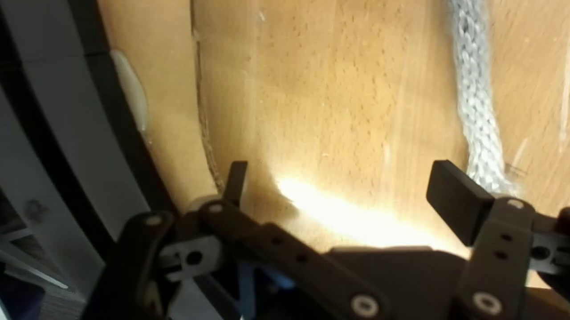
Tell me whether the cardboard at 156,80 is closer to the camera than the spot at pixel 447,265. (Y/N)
N
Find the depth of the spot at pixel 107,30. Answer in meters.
Somewhere near 0.138 m.
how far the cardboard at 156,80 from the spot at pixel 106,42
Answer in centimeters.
Just about 2.3 cm.
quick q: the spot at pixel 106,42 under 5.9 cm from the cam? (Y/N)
N
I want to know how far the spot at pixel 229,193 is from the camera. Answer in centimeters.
I'd estimate 12.5 cm.
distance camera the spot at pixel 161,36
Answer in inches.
5.5 in, roughly.
